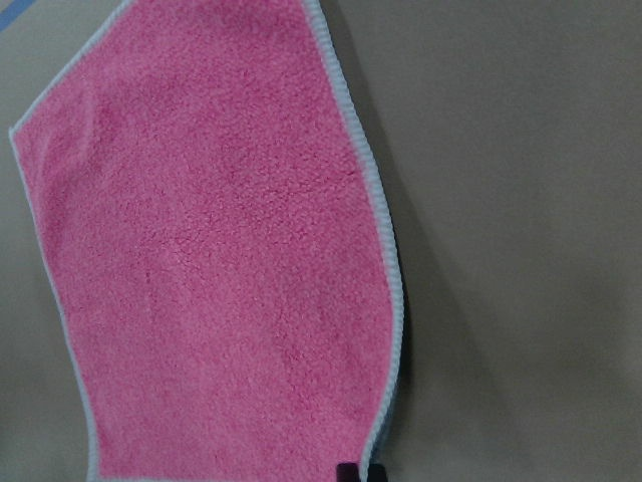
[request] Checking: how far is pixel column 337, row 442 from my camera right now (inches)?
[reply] approximately 7 in
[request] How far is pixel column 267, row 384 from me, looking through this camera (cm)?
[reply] approximately 21 cm
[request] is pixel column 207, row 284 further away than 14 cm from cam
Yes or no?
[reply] yes
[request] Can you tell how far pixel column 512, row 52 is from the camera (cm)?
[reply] approximately 14 cm
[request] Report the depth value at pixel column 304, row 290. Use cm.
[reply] approximately 19 cm
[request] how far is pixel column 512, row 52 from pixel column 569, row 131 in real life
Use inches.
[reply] approximately 1 in
